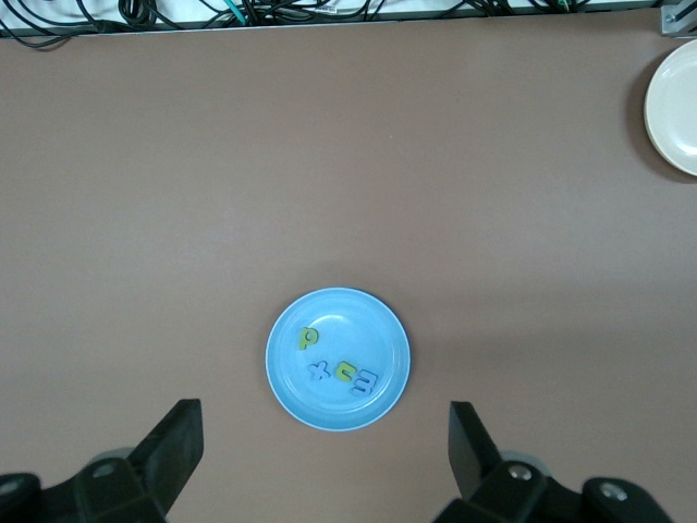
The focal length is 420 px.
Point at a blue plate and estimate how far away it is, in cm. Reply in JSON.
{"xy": [338, 349], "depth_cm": 60.1}
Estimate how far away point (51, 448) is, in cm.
60.3
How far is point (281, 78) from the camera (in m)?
0.61
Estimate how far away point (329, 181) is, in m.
0.61
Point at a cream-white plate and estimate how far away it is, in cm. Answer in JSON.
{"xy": [671, 95], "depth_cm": 59.8}
